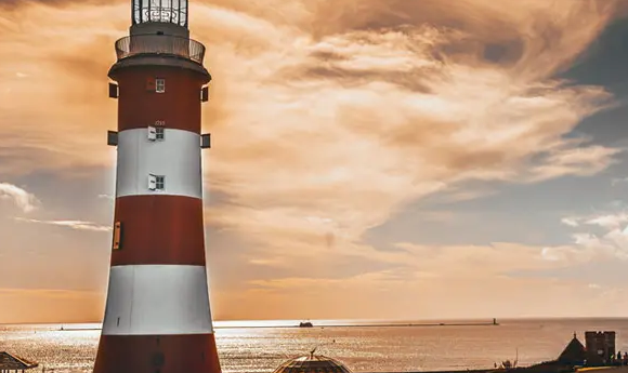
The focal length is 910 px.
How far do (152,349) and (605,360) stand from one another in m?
38.0

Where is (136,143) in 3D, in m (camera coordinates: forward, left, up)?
(32.45, 6.18, 1.52)

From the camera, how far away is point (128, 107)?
32973 mm

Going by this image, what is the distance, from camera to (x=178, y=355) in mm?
32225

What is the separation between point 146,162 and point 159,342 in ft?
20.5

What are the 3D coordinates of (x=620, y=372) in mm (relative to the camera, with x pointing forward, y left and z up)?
(41075, -14106, -8574)

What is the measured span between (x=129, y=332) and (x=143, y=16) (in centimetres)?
1141

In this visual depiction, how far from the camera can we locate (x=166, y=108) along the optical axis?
107ft

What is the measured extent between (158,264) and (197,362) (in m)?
3.85

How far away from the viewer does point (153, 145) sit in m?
32.3

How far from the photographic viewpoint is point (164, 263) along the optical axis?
1264 inches

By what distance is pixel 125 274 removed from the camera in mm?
32283

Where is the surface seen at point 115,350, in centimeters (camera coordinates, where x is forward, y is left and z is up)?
(3214, 686, -570)

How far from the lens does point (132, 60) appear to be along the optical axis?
33.1m

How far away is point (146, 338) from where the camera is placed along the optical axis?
1255 inches

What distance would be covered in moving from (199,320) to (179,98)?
794cm

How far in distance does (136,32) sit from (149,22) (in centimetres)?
61

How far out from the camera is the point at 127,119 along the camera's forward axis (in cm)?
3288
